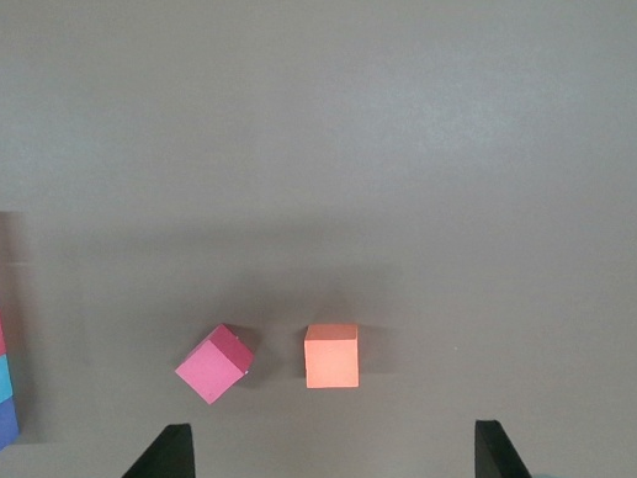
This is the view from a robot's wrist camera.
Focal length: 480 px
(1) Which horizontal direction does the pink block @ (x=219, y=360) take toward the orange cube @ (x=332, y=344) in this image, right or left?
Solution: right
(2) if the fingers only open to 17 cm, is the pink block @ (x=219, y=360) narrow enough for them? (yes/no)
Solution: yes
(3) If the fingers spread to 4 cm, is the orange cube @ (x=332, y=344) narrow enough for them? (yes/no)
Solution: no
